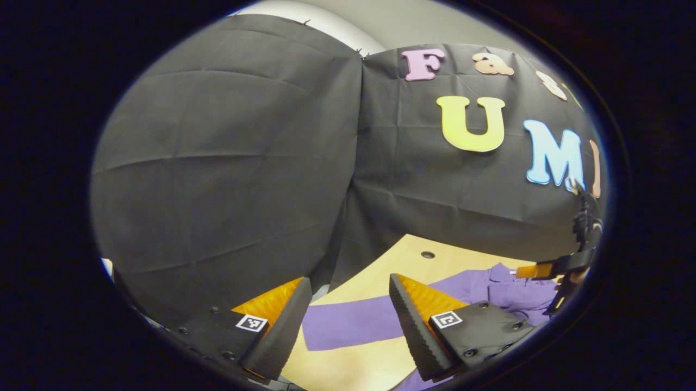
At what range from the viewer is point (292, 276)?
2.650ft

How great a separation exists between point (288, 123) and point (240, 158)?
0.297 meters

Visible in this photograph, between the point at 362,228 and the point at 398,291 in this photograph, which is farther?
the point at 362,228

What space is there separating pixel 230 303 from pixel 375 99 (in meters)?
1.577

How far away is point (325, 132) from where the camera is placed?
902 mm

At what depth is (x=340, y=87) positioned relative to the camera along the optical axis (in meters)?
0.946

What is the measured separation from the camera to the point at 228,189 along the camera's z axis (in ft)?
1.716

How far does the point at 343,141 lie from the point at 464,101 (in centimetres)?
78.3

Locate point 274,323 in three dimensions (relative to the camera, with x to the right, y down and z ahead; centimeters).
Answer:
(-4.1, 7.8, 6.6)

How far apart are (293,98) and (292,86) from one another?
0.080m

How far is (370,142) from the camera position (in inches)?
41.33

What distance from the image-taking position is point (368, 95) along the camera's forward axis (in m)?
1.057

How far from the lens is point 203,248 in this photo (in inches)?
17.29

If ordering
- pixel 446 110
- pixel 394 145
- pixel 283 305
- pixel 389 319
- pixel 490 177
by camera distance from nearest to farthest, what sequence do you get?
1. pixel 283 305
2. pixel 389 319
3. pixel 490 177
4. pixel 446 110
5. pixel 394 145

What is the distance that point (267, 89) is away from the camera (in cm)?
55.3

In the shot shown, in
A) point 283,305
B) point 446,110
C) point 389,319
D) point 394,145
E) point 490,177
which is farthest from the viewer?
point 394,145

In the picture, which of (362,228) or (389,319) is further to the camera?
(362,228)

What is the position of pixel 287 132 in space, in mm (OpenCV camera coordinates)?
(-271, -343, 703)

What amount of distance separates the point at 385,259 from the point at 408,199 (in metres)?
0.442

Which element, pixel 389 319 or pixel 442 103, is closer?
pixel 389 319

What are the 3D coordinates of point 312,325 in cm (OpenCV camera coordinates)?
(-7.2, 29.0, 25.9)

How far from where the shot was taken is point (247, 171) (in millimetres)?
582

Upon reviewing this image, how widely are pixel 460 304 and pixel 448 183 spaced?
2.570 feet
